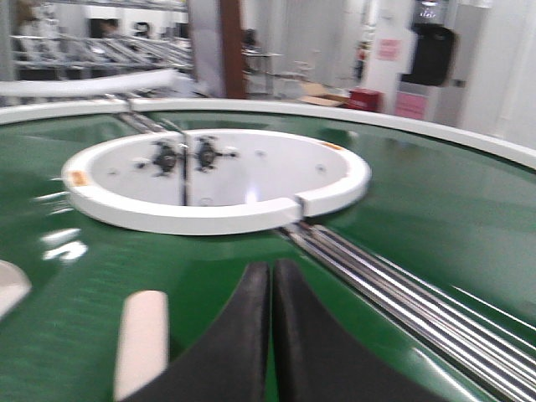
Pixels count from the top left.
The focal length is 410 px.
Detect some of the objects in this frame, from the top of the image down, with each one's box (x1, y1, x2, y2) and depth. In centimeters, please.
- metal rail: [285, 223, 536, 402], 42.8 cm
- beige rounded stick: [0, 260, 32, 320], 50.7 cm
- beige rounded stick: [114, 291, 168, 401], 35.6 cm

